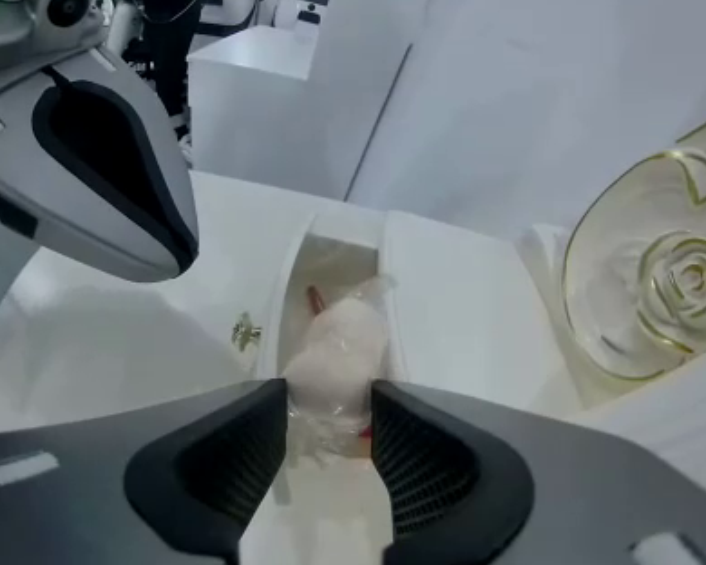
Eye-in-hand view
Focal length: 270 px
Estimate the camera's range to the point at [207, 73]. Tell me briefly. 58.5 cm from the camera.
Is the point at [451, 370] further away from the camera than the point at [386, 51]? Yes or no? No.
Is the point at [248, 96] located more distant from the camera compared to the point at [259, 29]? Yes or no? No.
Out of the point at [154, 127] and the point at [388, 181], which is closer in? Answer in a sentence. The point at [154, 127] is the nearer one.
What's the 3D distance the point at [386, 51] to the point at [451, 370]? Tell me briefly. Estimated: 81.3 cm.
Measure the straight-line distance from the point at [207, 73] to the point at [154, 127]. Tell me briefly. Approximately 79.9 cm.
